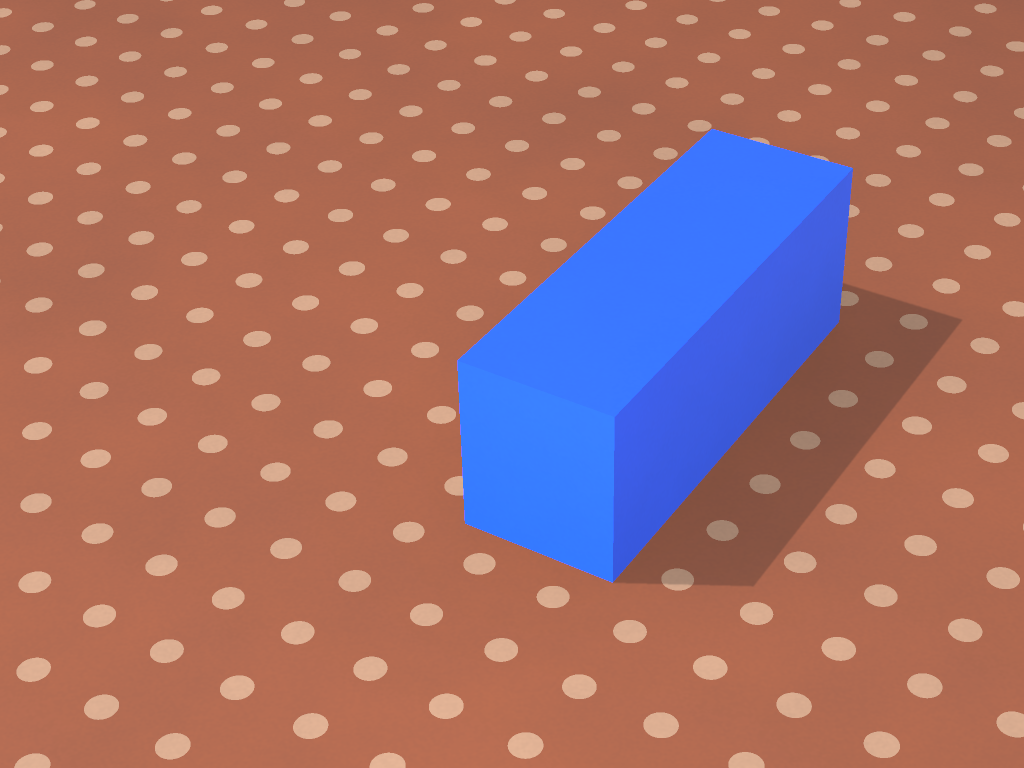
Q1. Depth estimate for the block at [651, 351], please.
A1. approximately 33.9 cm

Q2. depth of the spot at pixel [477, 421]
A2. approximately 34.3 cm

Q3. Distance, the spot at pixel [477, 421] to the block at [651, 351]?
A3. approximately 3.2 cm

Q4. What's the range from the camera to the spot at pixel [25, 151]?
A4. approximately 47.0 cm

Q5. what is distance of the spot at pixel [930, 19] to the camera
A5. approximately 51.5 cm

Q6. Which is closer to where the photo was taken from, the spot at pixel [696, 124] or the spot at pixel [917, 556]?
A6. the spot at pixel [917, 556]

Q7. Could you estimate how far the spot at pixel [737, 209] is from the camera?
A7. approximately 37.5 cm

